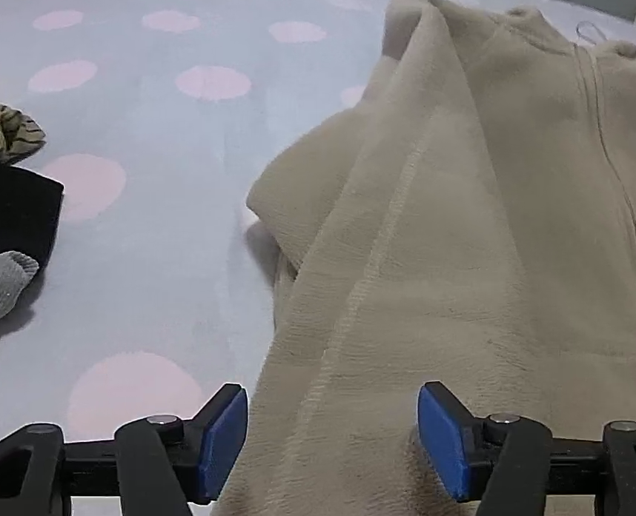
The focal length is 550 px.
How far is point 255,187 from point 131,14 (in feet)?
1.463

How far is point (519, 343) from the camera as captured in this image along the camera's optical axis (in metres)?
0.214

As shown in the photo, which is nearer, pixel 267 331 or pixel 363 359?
pixel 363 359

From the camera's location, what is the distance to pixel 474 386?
20.1 centimetres

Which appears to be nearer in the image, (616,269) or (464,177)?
(464,177)

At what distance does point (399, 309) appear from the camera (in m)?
0.227

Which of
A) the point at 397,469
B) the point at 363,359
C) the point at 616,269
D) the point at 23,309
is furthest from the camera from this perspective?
the point at 616,269

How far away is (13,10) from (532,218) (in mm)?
704

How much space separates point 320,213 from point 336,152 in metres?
0.046

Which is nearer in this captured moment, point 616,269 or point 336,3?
point 616,269

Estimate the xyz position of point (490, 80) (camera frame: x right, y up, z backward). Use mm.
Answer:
(137, 143, -414)

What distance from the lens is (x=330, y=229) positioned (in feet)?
0.867

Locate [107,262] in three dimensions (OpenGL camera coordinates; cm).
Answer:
(-12.0, -0.2, -30.0)

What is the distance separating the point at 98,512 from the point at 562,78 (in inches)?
17.51

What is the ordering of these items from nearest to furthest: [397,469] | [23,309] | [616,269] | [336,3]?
[397,469] → [23,309] → [616,269] → [336,3]

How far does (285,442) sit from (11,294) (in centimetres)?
16.4

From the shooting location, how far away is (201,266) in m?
0.307

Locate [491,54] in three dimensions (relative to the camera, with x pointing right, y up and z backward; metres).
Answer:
(0.143, 0.170, -0.424)

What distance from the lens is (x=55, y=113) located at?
41.5cm

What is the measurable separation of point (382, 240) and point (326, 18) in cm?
49.3

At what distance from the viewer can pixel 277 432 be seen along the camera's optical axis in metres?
0.195

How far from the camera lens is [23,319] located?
0.863 ft

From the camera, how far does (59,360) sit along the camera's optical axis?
24.9 centimetres
